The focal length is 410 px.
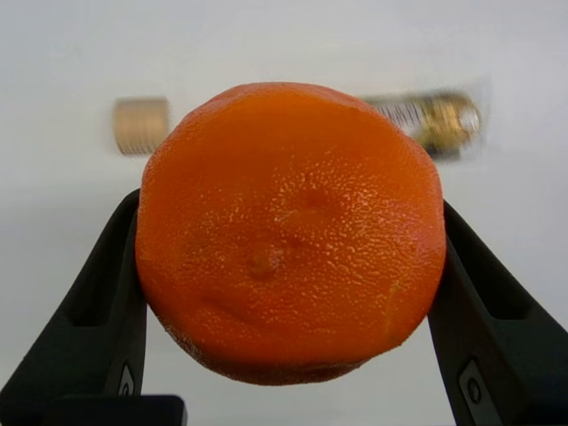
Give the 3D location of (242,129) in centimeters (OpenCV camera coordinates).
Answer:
(-0.8, -1.6, 8.0)

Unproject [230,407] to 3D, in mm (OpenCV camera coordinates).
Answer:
(-38, 139, 289)

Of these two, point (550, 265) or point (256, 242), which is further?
point (550, 265)

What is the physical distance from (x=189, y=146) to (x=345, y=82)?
0.669 feet

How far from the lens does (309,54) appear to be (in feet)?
0.855

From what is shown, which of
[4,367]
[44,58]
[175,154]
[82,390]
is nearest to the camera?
[82,390]

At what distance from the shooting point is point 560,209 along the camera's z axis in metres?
0.285

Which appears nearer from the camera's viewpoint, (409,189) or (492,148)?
(409,189)

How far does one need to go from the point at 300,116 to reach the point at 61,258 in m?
0.246

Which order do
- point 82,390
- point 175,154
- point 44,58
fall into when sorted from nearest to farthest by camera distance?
point 82,390 < point 175,154 < point 44,58

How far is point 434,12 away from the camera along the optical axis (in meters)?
0.263

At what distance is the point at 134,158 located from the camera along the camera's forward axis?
0.262 meters

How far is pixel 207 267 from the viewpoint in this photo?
7.4cm

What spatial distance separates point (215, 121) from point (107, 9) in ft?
0.722

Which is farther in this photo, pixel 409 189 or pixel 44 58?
pixel 44 58

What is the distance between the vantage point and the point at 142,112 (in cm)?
24.2

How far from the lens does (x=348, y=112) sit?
85mm

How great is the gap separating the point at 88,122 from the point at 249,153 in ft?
0.724

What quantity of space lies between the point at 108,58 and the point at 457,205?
24.6 cm

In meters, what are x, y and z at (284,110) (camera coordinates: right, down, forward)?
(0.000, -0.020, 0.082)

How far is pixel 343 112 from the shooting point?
3.31 inches

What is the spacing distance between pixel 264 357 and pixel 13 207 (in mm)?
258

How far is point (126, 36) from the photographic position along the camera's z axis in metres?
0.251
